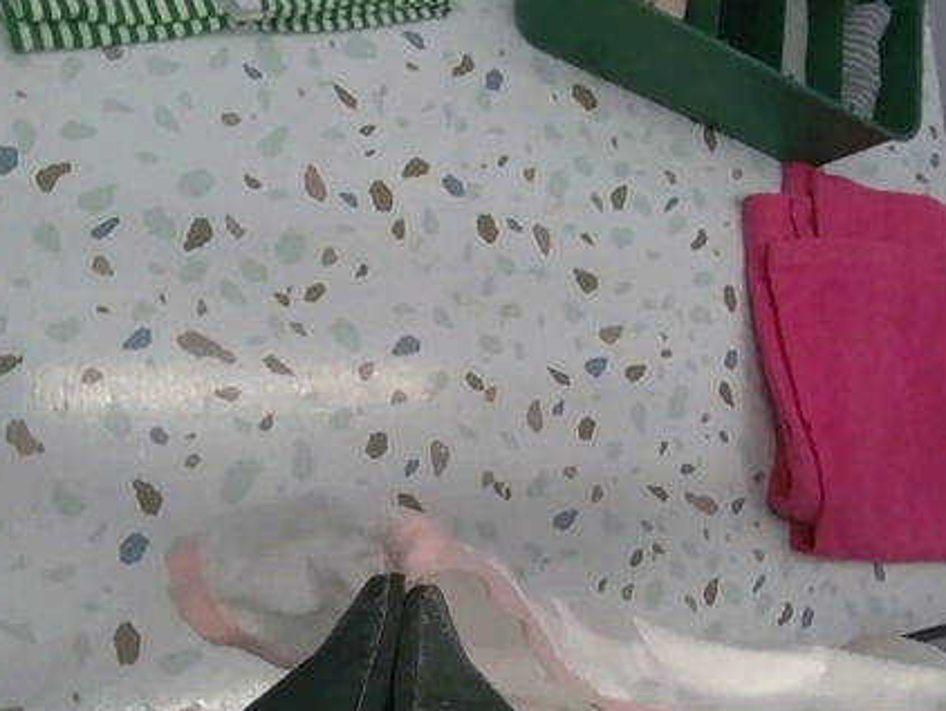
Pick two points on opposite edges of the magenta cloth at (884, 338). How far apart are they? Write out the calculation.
Physical size ≈ 29.1 cm
Edge pixels: (869, 188), (906, 558)
Size in the image = sqrt((906 - 869)^2 + (558 - 188)^2) = 372 px
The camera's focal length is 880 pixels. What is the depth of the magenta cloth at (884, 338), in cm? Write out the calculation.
Depth = focal length * physical size / size in the image = 880 * 29.1 / 372 = 68.8 cm
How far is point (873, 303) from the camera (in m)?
0.67
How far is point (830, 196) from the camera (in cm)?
66.3
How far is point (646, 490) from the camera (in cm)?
57.9
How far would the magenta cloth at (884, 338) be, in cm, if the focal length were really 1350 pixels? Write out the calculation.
Depth = focal length * physical size / size in the image = 1350 * 29.1 / 372 = 105.6 cm
